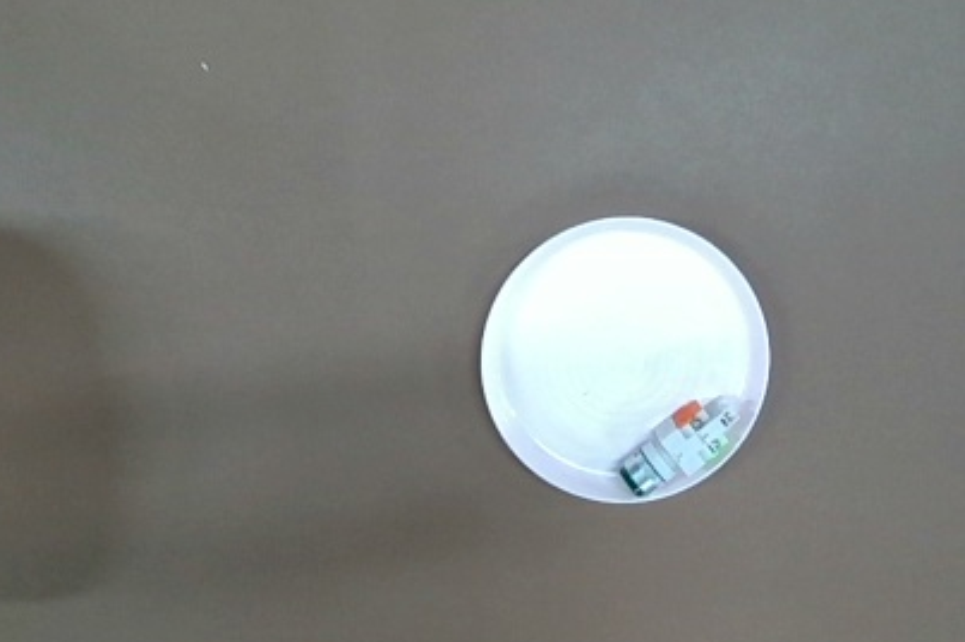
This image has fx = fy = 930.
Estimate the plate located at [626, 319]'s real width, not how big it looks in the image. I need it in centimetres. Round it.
Roughly 18 centimetres.
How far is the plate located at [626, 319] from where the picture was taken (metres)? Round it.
Roughly 0.60 metres.
